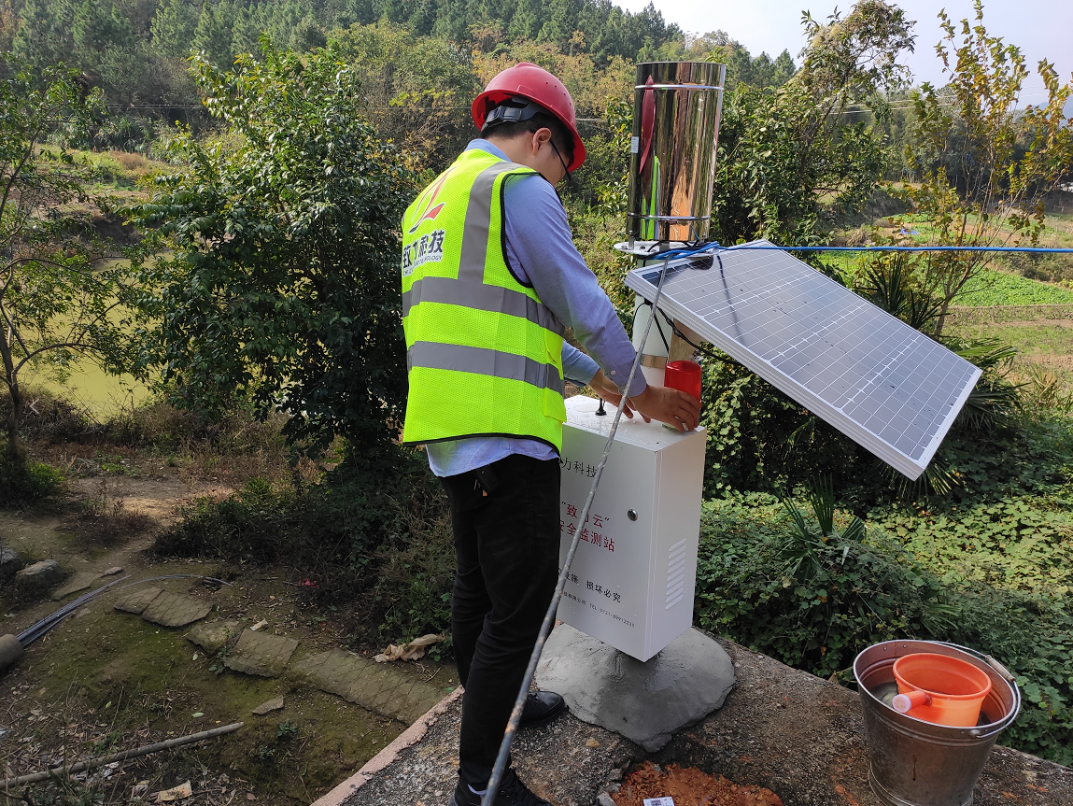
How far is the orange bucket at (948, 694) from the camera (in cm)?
213.7
